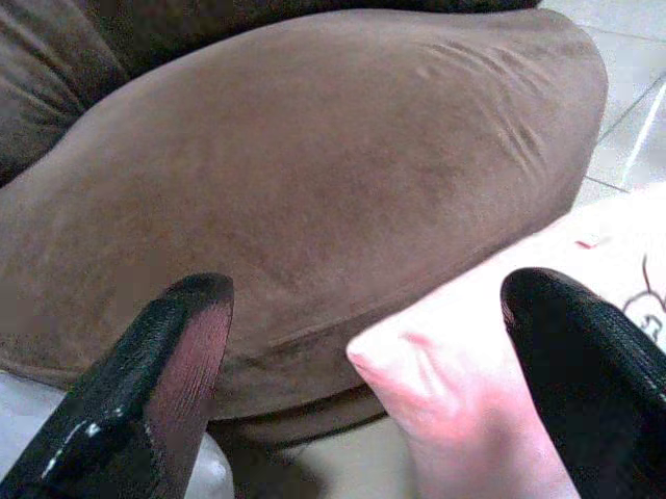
Q1. How far away from the viewer does the surface at x=45, y=47 sit? (Unit: cm) A rough figure will do. Say it as you would aloud.
A1. Fifty-three centimetres.

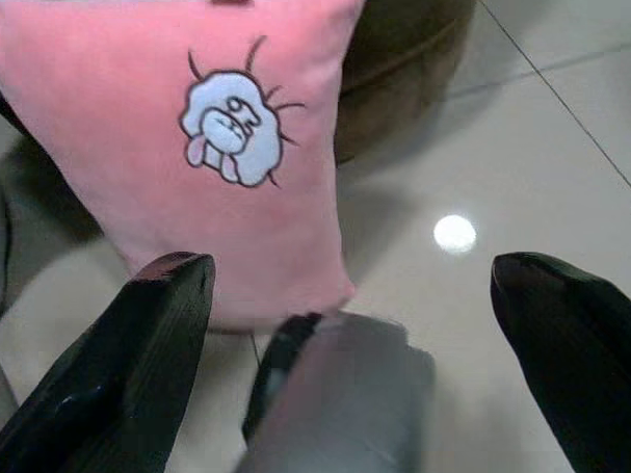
Q2. How far away from the viewer does the surface at x=186, y=229 sit? (Unit: cm) A rough figure will do. Say it as you would aloud.
A2. Thirty-five centimetres.

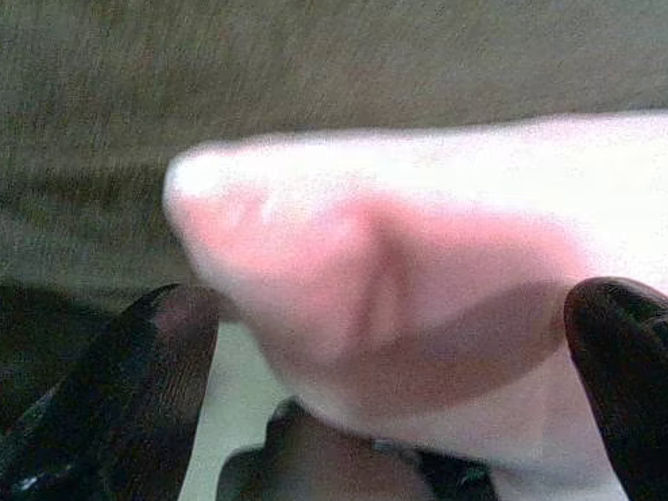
Q3. How far away from the viewer does the surface at x=234, y=151 sit? (Unit: cm) A rough figure will do. Say it as you would aloud.
A3. Ten centimetres.

